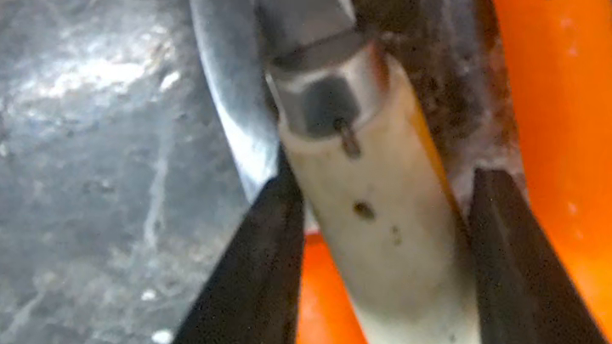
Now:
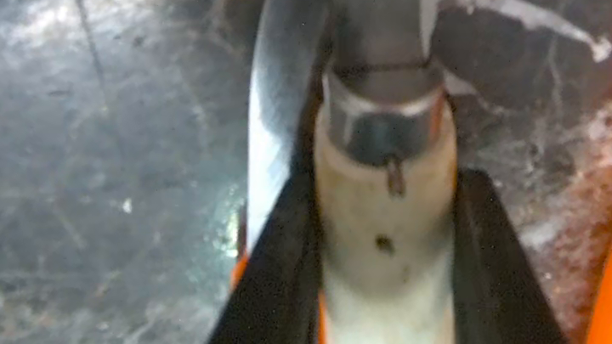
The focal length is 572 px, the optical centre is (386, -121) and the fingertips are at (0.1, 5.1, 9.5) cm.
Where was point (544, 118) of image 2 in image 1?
[438, 45]
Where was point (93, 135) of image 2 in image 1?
out of view
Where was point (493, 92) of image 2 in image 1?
[379, 14]
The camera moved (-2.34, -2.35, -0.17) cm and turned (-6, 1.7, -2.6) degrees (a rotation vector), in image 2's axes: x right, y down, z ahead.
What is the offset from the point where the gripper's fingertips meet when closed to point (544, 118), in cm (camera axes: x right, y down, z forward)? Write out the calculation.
Match in image 1: (438, 45)
Lens distortion: small
With the camera's turn undone = (438, 45) rotated by (6, -1.7, 2.6) degrees = (414, -17)
Parallax in y = -17 - 118 = -135 px
Pixels from centre = -17 - (-121) = 104 px
Depth = (focal length · move down - pixels from centre · move ahead) / parallax = (572 · (-2.35) - 104 · (-0.17)) / (-135) = (-1344.2 - (-17.68)) / (-135) = -1326.52 / (-135) = 9.8 cm
Right of the camera ≈ 2.7 cm
Down from the camera ≈ 3.8 cm
From the fingertips = (right, down, depth) - fingertips = (2.7, 3.8, 9.8) - (0.1, 5.1, 9.5) = (2.6, -1.3, 0.3) cm
Would the fingertips close on that exact spot? maybe
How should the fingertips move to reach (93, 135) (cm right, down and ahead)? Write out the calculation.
Match in image 1: out of view, so can't triangulate
Depth ≈ 9.1 cm
Right of the camera ≈ -4.7 cm
Down from the camera ≈ 3.8 cm
From the fingertips = (right, down, depth) - fingertips = (-4.7, 3.8, 9.1) - (0.1, 5.1, 9.5) = (-4.8, -1.3, -0.4) cm
Would the fingertips close on that exact spot? maybe
